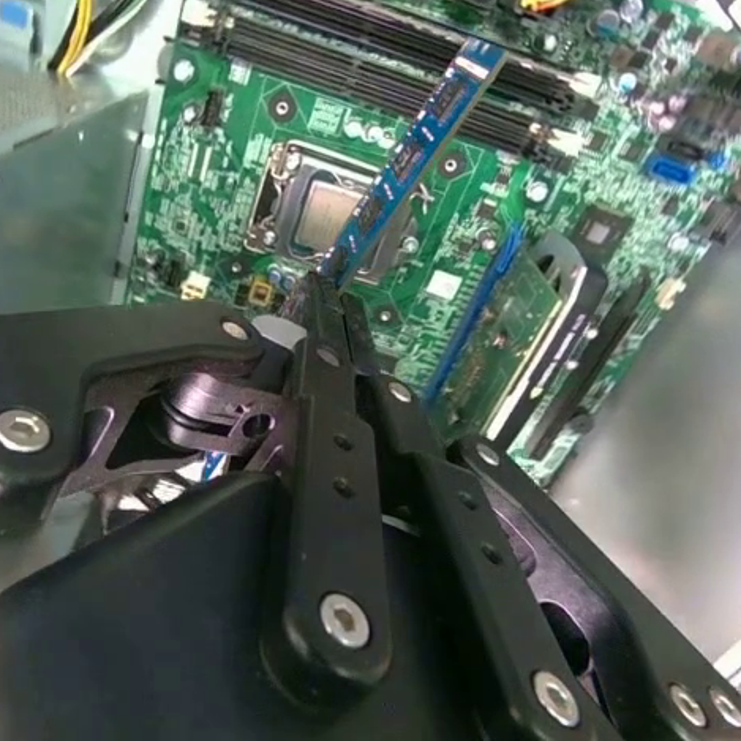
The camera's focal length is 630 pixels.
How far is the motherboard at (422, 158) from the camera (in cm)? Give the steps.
Actual size ≈ 24.5 cm
Edge pixels: (173, 47), (691, 278)
Size in the image = √((691 − 173)² + (278 − 47)²) = 567 px
Depth = focal length × actual size ÷ size in the image = 630 × 24.5 ÷ 567 = 27.2 cm
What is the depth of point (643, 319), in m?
0.288
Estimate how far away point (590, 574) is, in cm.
10.0
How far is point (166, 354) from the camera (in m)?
0.101
